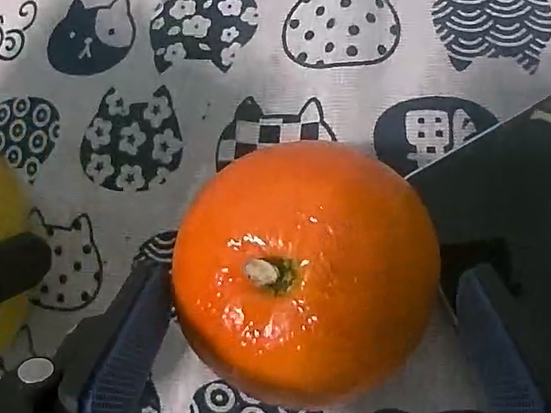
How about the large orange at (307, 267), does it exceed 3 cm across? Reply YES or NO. YES
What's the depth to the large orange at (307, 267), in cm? Approximately 9.6 cm.
